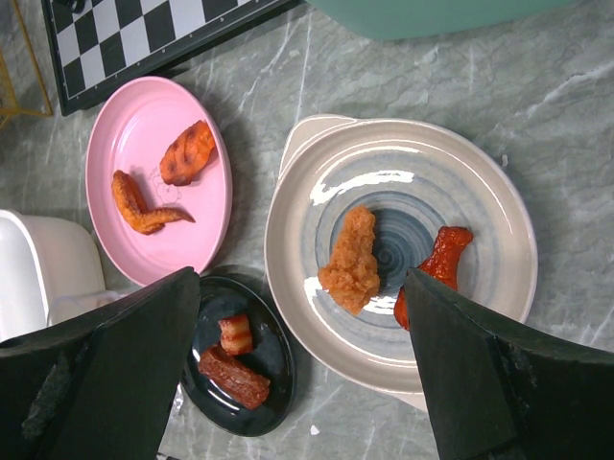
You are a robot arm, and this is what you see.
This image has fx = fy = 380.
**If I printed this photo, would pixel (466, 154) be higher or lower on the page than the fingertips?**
higher

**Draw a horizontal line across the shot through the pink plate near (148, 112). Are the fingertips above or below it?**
below

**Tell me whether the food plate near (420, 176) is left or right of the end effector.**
right

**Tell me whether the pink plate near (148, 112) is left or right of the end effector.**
left

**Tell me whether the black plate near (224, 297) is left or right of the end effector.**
left

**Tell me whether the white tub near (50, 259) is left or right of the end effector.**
left

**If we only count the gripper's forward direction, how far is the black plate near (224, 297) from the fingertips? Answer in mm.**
roughly 89 mm

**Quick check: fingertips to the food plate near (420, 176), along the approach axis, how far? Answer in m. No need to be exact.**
roughly 0.10 m

